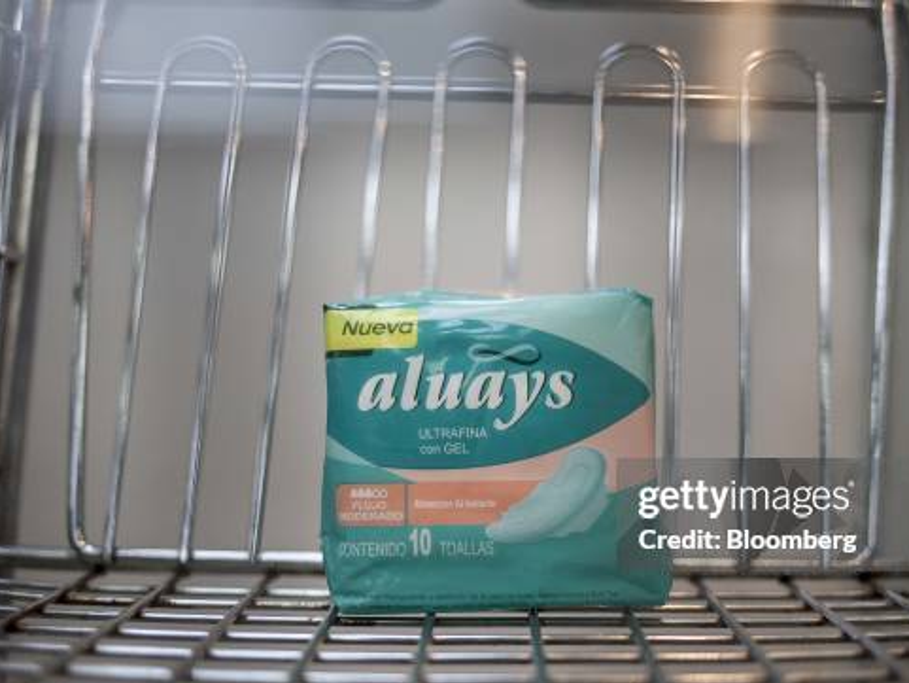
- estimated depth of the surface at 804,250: 65.1cm
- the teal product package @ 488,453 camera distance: 56.1cm
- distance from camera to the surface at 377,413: 56.2cm
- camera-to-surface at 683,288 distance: 65.2cm
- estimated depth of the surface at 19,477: 64.6cm
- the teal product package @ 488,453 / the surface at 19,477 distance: 19.0cm
